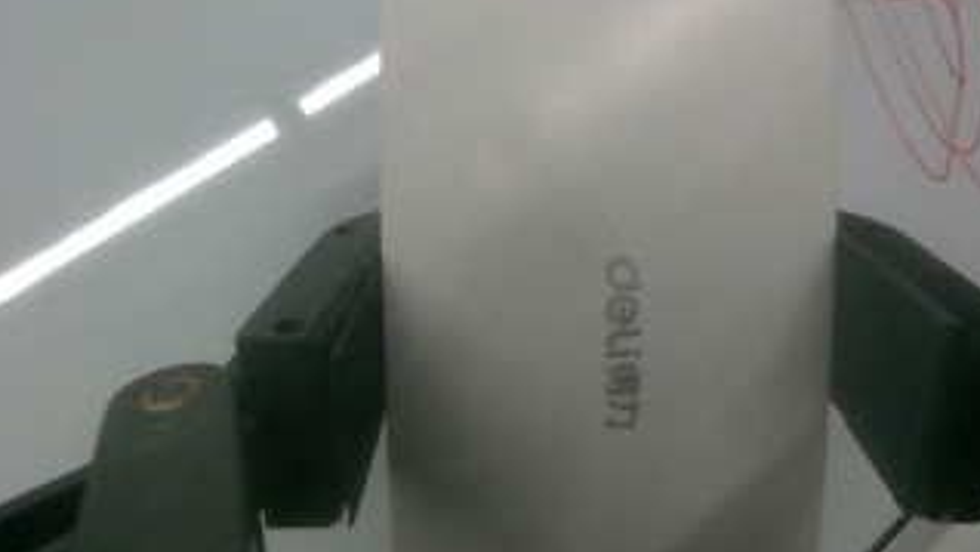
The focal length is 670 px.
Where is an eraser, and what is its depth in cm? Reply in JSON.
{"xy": [611, 152], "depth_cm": 8.5}
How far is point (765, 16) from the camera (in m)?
0.09
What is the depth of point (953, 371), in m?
0.07
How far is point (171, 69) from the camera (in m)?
0.16
